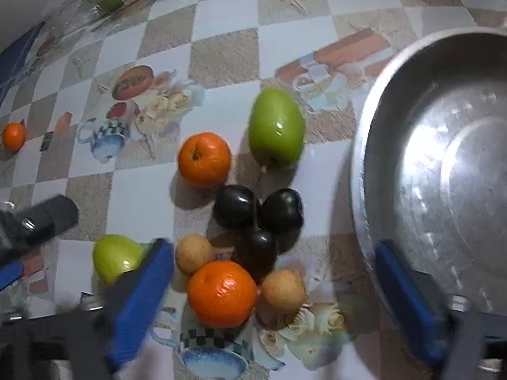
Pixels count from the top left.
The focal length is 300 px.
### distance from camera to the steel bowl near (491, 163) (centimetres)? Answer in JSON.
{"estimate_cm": 16.3}

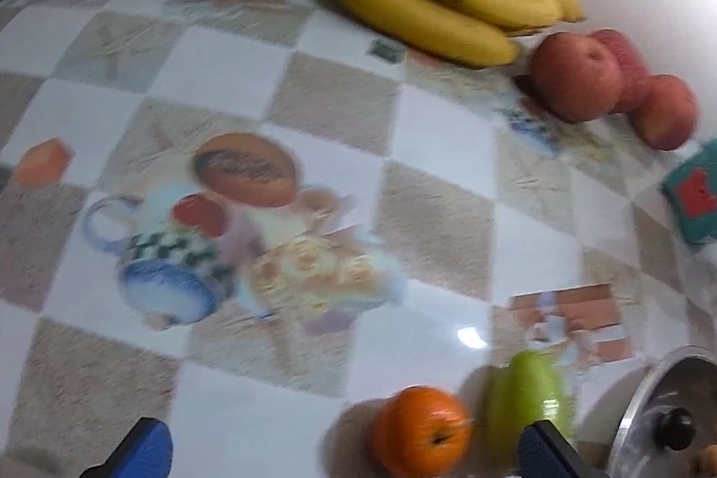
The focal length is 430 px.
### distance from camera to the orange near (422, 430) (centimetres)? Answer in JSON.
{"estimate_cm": 14.7}

